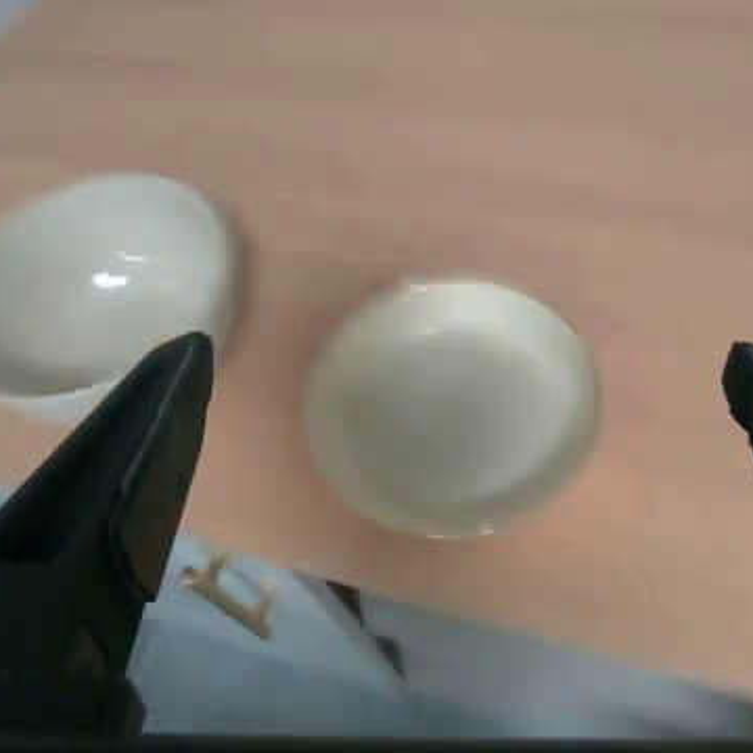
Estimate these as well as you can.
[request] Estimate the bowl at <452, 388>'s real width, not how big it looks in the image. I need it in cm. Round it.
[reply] 15
